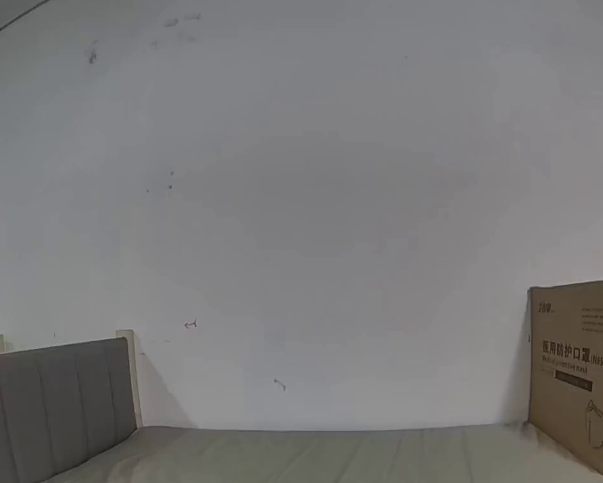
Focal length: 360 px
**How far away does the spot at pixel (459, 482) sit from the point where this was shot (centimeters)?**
It's 65.9cm away.

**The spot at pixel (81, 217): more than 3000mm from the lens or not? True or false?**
False

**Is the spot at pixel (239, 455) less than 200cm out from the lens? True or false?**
True

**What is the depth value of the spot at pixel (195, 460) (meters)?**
That's 0.890m.

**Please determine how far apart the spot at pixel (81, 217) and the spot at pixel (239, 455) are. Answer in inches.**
The distance is about 48.7in.

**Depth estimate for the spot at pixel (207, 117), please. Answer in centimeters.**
146.8cm, roughly.

